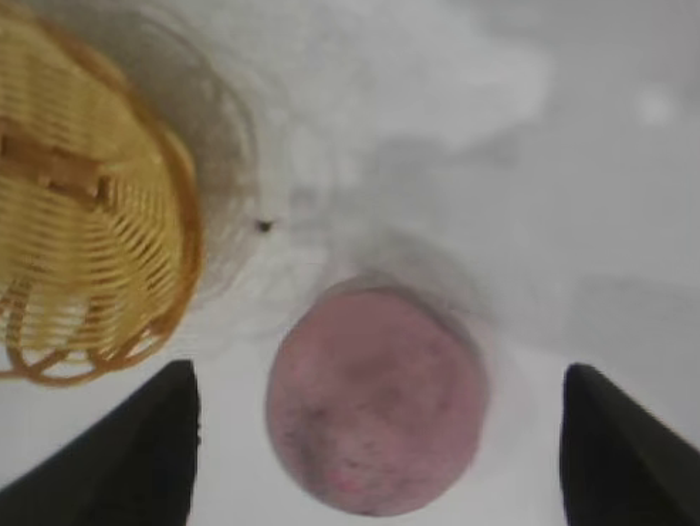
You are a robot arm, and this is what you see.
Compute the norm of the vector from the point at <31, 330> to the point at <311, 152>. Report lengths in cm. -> 10.9 centimetres
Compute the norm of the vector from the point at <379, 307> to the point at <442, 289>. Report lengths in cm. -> 2.2 centimetres
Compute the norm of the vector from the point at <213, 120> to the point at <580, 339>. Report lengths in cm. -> 12.6 centimetres
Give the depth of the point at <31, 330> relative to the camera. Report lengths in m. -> 0.242 metres
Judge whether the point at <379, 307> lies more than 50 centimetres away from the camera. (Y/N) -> N
